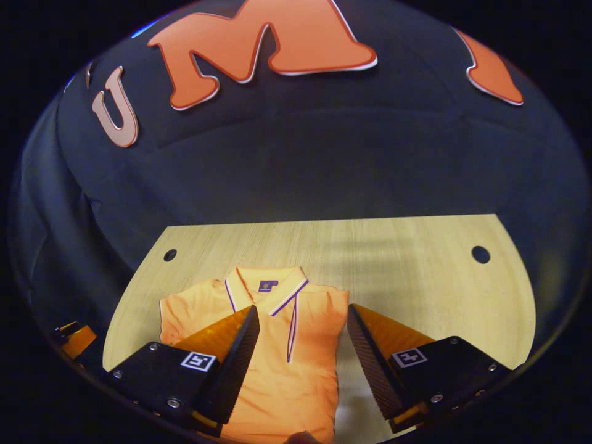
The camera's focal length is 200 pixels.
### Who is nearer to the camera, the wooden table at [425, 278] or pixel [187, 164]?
The wooden table at [425, 278].

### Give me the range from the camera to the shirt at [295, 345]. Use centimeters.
25.3cm.

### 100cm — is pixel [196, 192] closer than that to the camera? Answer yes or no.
Yes.

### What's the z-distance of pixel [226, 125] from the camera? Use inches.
12.1in.

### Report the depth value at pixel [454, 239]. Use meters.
0.338m.

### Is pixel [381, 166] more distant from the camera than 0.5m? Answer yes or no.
No.

